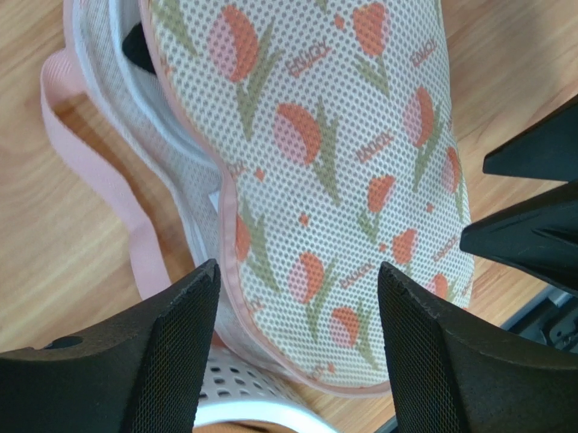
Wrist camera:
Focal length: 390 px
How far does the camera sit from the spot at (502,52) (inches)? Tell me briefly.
The range from the camera to the spot at (502,52) is 10 in.

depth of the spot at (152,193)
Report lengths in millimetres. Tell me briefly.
The spot at (152,193) sits 226 mm from the camera.

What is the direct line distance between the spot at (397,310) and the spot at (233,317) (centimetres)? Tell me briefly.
The straight-line distance between the spot at (397,310) and the spot at (233,317) is 13 cm.

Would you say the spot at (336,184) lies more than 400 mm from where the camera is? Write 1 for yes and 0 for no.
0

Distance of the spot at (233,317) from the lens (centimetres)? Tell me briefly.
Along the camera's viewing axis, the spot at (233,317) is 23 cm out.

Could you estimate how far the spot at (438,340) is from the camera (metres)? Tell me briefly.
From the viewpoint of this photo, the spot at (438,340) is 0.08 m away.

